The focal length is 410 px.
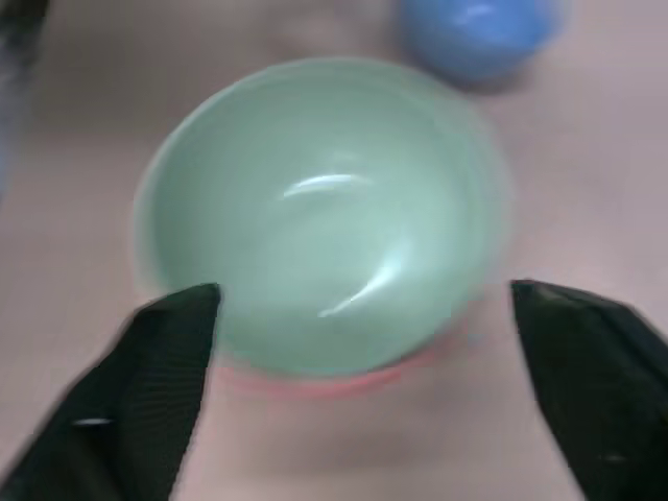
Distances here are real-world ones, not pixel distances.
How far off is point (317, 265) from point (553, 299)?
0.447 feet

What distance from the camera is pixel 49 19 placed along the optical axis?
275mm

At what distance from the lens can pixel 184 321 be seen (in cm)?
7.7

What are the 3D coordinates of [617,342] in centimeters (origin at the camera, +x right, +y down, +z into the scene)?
(4.7, 1.5, 6.7)

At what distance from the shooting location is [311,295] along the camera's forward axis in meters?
0.199

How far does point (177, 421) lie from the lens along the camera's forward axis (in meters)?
0.073

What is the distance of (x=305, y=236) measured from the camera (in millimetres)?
212

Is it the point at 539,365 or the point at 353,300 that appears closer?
the point at 539,365

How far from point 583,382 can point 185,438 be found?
0.235ft

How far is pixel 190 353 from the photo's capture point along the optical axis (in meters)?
0.079

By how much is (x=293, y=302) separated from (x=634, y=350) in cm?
14.5

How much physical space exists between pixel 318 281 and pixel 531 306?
0.125 m

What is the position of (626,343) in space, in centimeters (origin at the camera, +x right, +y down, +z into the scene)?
(4.8, 1.5, 6.6)

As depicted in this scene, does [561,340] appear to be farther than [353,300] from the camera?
No

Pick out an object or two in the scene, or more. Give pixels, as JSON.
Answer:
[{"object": "salmon-pink bowl", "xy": [313, 381]}]

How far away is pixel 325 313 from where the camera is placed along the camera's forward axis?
0.640 feet

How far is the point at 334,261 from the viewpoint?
8.28 inches
